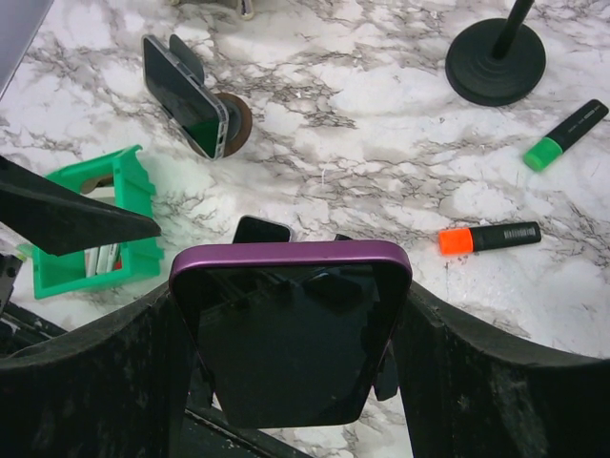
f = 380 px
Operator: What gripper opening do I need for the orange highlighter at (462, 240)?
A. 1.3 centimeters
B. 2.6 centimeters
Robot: B. 2.6 centimeters
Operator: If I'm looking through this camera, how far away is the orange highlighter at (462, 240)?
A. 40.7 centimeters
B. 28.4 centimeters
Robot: A. 40.7 centimeters
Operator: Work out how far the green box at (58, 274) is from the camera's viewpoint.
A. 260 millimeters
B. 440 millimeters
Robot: B. 440 millimeters
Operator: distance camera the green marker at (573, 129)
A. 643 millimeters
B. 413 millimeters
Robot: B. 413 millimeters
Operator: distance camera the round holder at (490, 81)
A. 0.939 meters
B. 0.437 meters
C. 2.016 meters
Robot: B. 0.437 meters
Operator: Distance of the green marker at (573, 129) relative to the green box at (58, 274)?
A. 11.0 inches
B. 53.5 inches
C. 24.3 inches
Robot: C. 24.3 inches
